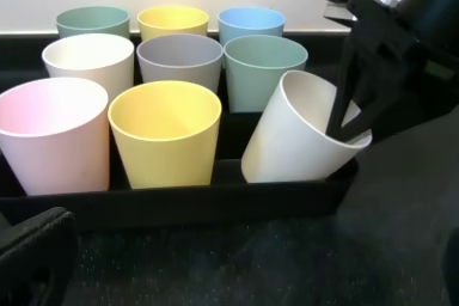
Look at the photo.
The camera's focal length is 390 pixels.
If a detector's box slid from the pink cup at 46,117 onto the yellow cup at 165,112 by mistake, did it slide left or right?
a) left b) right
Answer:
b
An arm moving in from the image's left side grabs the first object it reaches horizontally. Which is it, the yellow cup at 165,112 or the white cup at 292,153?
a) the yellow cup b) the white cup
Answer:
a
